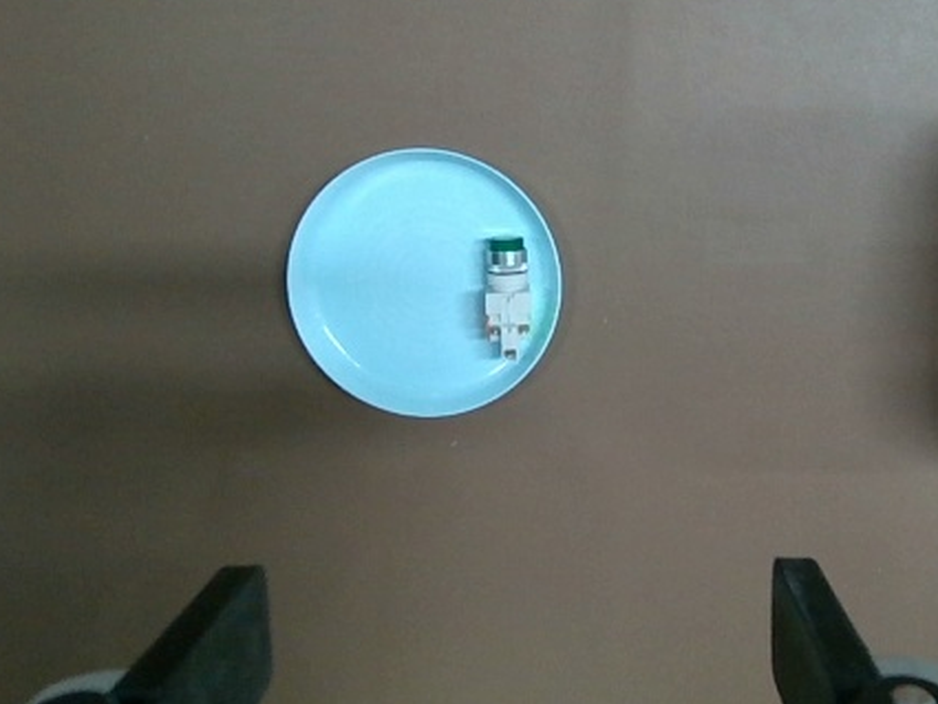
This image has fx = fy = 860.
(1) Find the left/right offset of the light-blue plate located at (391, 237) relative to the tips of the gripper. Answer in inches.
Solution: 4.7 in to the left
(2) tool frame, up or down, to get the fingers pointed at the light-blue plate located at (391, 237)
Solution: up
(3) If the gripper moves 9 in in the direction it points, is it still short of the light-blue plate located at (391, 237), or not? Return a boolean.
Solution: true
